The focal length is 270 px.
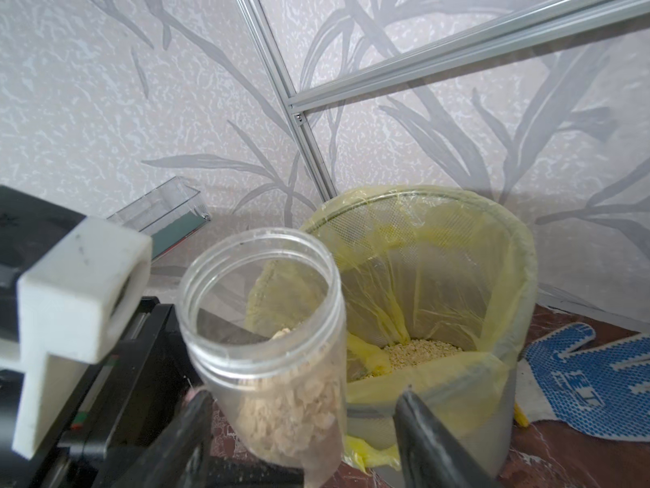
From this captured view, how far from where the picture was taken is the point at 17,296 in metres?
0.061

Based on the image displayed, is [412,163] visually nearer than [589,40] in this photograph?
No

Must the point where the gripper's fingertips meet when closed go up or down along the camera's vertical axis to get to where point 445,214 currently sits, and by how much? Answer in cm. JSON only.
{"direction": "up", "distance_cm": 8.3}

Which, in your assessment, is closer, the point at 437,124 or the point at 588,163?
the point at 588,163

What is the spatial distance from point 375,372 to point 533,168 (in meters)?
0.365

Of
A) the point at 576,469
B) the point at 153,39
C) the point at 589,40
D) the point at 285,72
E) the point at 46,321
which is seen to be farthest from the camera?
the point at 285,72

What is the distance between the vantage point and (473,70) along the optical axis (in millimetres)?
382

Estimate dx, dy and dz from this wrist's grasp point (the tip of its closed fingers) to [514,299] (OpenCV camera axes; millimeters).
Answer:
(138, -15, 107)

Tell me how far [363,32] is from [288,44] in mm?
186

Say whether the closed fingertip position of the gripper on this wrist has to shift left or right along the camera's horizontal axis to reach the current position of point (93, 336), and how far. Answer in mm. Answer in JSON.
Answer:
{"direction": "left", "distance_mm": 55}

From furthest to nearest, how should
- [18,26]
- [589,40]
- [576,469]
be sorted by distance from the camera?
[18,26], [576,469], [589,40]

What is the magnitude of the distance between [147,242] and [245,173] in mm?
566

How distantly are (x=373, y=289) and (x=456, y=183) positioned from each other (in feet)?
0.776

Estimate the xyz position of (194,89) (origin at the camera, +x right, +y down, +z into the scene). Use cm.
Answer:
(-25.7, -28.3, 51.8)

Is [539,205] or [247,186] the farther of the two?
[247,186]

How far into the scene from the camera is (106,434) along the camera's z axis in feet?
0.320

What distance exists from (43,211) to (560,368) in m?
0.546

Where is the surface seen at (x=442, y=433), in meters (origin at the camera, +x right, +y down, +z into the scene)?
(0.030, 0.047, 0.075)

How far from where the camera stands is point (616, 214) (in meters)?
0.381

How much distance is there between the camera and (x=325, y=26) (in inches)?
18.79

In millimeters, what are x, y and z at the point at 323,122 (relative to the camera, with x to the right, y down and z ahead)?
(-7, -257, 627)

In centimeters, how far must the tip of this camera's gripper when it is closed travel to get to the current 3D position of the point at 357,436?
16.1

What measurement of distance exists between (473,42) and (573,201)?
24.3 cm

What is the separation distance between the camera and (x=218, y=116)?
0.556 meters

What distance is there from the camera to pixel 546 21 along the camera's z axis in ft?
0.953

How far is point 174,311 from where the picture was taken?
5.73 inches

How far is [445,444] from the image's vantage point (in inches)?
2.81
